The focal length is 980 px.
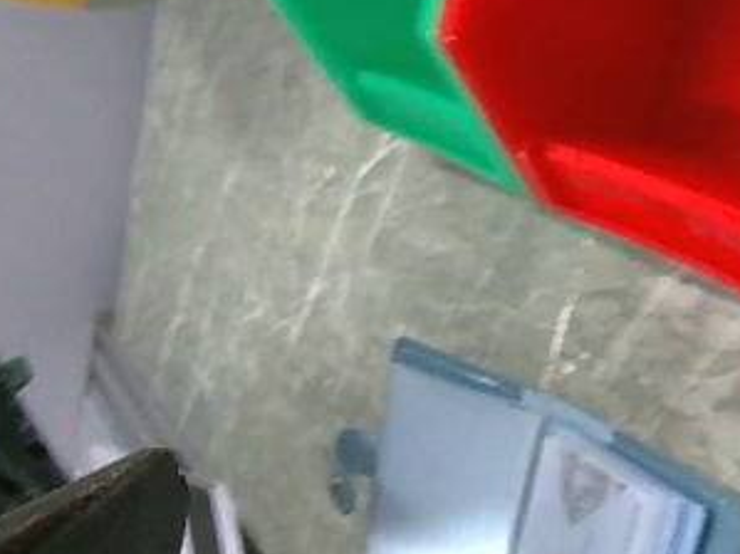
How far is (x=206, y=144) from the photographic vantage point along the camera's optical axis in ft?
2.087

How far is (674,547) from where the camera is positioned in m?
0.264

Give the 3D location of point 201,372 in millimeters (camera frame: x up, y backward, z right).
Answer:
(-60, -626, -104)

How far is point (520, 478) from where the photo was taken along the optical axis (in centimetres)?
32.8

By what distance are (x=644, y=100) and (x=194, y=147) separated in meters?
0.415

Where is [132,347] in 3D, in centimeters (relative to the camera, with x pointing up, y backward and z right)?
(-5.4, -75.5, -17.5)

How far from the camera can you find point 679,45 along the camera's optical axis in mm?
286

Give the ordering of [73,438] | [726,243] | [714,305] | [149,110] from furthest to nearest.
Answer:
[73,438] → [149,110] → [714,305] → [726,243]

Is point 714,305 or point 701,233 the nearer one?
point 701,233

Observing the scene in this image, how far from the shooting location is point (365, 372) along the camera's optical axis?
0.446 meters

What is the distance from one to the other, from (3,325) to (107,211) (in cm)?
11.7

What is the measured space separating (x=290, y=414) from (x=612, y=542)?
254 millimetres

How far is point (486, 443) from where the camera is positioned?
1.099ft

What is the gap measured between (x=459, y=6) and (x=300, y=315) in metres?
0.276

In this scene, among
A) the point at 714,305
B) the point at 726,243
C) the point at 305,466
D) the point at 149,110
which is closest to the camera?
the point at 726,243

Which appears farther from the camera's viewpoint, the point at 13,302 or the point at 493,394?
the point at 13,302

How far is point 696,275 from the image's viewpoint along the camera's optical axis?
0.278m

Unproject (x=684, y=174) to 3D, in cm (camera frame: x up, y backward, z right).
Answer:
(2.6, -24.2, 8.0)

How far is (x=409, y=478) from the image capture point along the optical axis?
0.355 m

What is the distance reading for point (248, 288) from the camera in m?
0.569

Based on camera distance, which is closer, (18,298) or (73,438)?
(18,298)

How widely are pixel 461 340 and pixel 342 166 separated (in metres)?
0.131

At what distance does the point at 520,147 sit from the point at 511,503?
0.129 meters
